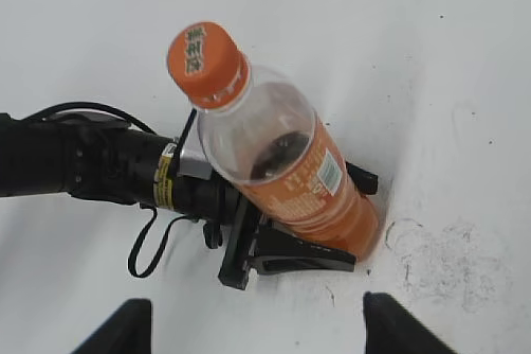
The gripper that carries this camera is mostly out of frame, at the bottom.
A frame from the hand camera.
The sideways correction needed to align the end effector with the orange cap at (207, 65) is 17 millimetres to the left.
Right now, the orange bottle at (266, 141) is 141 millimetres from the gripper tips.
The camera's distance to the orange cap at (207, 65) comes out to 205 millimetres.
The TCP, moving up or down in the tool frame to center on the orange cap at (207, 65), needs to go 47 millimetres up.
